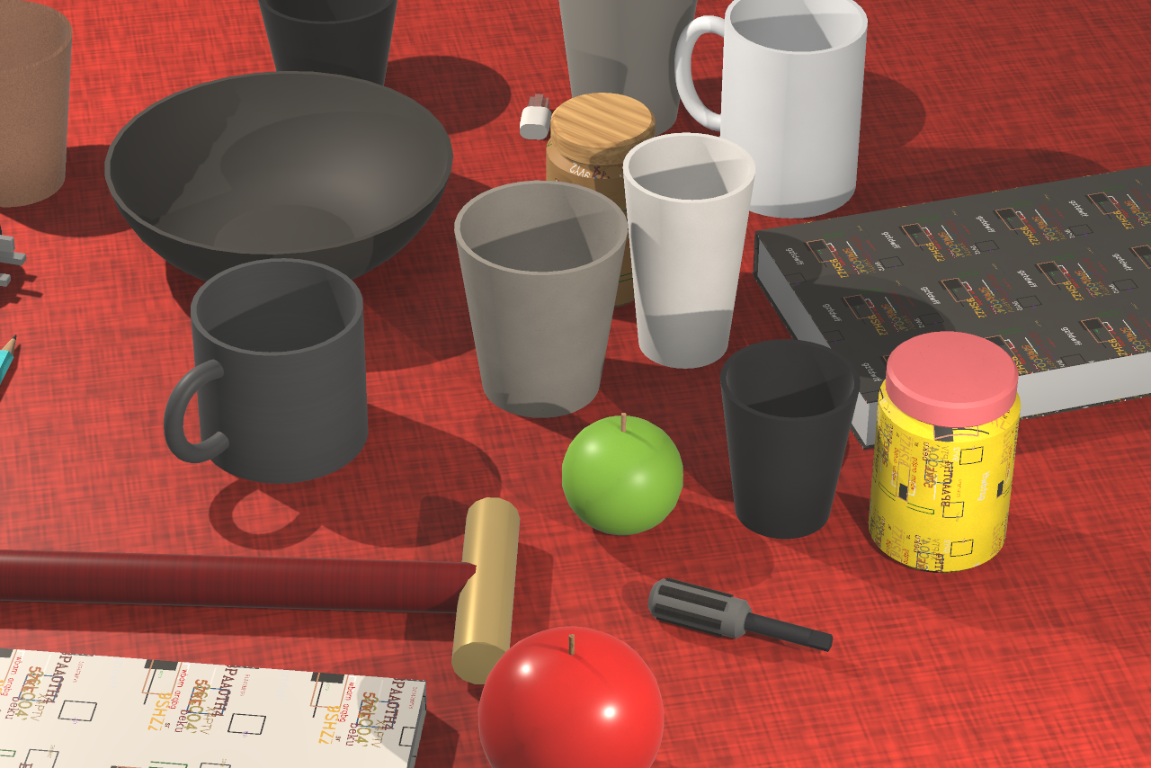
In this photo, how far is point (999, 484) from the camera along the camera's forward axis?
1484 mm

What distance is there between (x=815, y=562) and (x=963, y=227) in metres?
0.279

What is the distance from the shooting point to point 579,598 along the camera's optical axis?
1493mm

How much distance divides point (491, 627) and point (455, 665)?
0.025 metres

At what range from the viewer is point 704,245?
1.596 m

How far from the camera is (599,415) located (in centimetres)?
161.6

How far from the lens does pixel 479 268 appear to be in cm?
155.7

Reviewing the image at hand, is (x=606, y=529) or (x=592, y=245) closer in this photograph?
(x=606, y=529)

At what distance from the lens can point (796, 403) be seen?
60.83 inches

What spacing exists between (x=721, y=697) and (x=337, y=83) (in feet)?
1.705

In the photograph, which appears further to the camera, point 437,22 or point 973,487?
point 437,22

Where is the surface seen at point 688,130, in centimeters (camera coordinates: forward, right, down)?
(185.2, 6.9, -15.4)

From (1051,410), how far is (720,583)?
232 mm

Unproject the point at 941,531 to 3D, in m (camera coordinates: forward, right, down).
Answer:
(1.488, 0.180, 0.072)

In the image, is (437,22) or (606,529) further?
(437,22)

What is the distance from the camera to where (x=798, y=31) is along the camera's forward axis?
179.0cm

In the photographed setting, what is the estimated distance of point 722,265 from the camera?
5.286ft
